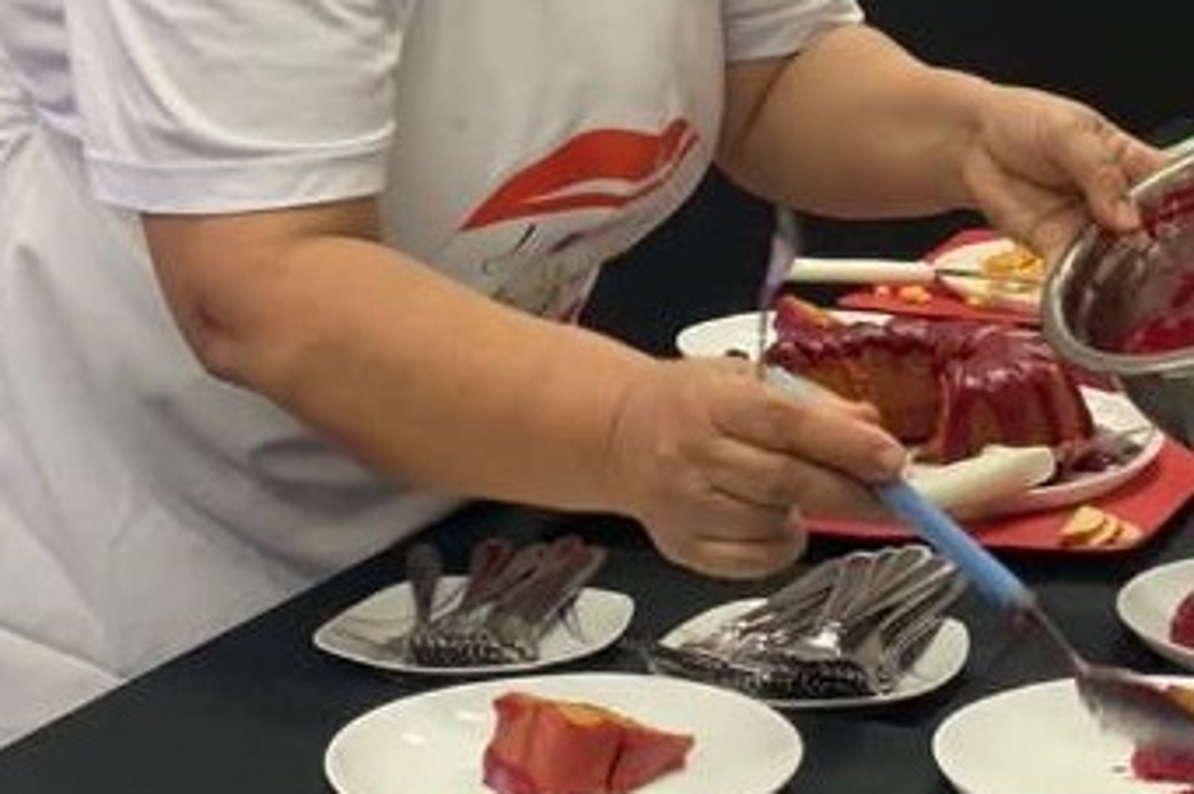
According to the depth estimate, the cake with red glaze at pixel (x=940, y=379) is 266 cm from the camera.
